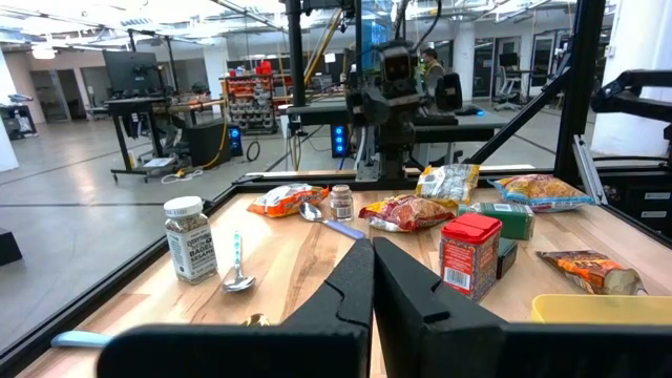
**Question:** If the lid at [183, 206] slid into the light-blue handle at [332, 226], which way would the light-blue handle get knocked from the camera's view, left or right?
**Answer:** Right.

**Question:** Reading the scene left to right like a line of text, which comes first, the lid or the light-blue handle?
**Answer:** The lid.

